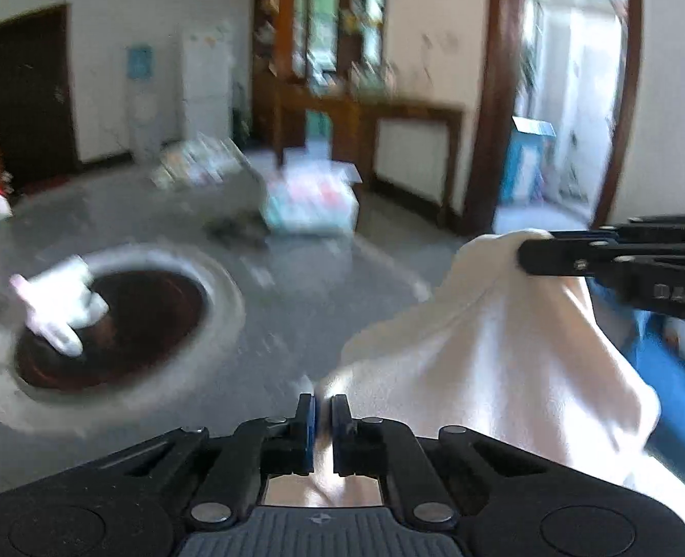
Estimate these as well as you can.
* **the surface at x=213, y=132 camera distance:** 358 centimeters.
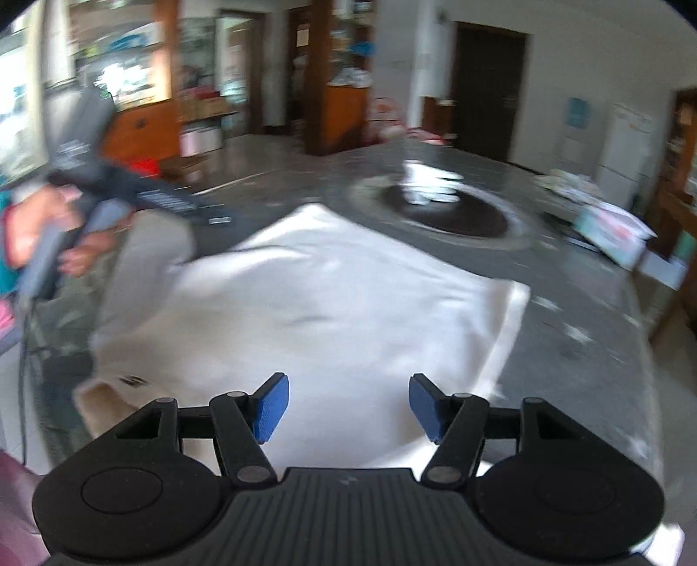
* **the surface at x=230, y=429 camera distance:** 7 centimeters.
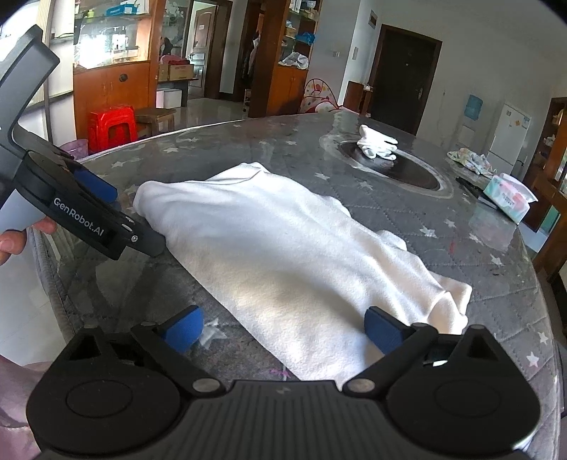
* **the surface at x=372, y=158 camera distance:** 51 centimeters.
